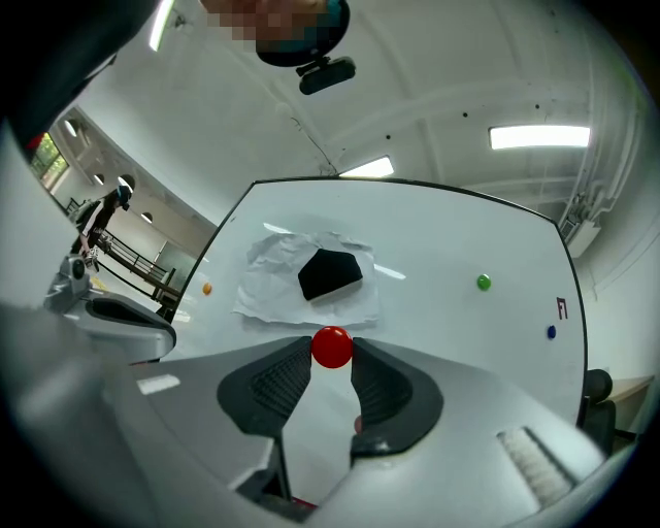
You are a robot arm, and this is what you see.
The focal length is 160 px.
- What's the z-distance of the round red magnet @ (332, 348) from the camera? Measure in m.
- 0.104 meters
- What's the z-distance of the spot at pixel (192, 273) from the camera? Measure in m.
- 0.399 meters
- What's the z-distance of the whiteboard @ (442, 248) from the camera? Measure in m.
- 0.291 meters
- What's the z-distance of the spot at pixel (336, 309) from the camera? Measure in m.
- 0.272 meters
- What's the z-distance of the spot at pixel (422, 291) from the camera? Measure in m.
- 0.260 meters
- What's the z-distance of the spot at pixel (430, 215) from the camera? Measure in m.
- 0.338 meters
